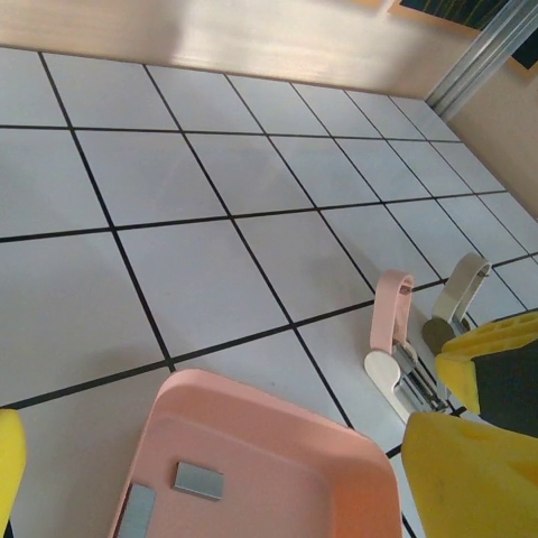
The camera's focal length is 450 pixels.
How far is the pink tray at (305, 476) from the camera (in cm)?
22.7
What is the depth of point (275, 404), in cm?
22.0
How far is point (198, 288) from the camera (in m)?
0.299
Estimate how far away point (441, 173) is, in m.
0.568
